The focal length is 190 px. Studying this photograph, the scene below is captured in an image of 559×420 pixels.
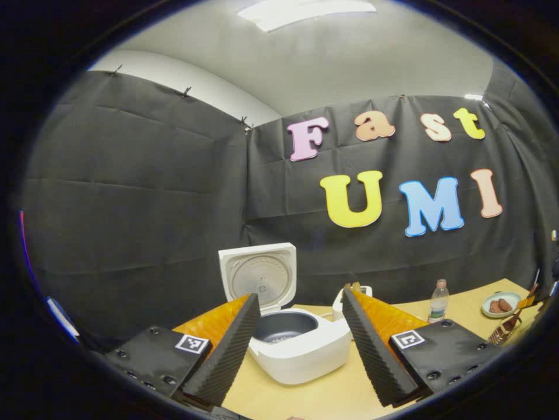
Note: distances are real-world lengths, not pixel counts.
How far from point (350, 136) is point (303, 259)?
897mm

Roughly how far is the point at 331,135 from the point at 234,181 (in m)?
0.754

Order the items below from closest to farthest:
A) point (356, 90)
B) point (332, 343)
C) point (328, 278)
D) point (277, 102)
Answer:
1. point (332, 343)
2. point (328, 278)
3. point (356, 90)
4. point (277, 102)

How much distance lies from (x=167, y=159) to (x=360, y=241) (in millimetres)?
1187

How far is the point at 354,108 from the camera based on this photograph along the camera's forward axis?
1.018 meters

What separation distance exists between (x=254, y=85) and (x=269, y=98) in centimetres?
42.9

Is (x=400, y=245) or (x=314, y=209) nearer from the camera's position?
(x=400, y=245)

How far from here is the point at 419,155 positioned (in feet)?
2.506

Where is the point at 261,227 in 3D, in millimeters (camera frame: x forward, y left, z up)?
(1212, 122, -128)

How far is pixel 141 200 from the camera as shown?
742 millimetres

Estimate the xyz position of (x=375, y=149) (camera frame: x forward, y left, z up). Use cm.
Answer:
(90.5, -54.2, 39.6)

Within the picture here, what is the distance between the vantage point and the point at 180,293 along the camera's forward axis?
79.5cm

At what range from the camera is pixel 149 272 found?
699 mm

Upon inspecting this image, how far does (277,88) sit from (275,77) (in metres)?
0.295

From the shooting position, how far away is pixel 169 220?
0.860m

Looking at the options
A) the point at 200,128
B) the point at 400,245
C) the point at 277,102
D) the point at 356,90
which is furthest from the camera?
the point at 277,102

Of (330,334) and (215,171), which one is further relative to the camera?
(215,171)

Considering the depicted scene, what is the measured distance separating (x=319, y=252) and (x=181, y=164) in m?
0.991

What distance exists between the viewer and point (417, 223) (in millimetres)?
755

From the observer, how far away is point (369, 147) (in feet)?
3.047

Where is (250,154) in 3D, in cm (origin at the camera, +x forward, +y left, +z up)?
(142.0, 23.8, 50.5)

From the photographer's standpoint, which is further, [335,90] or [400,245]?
[335,90]

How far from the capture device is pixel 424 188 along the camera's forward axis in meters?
0.746
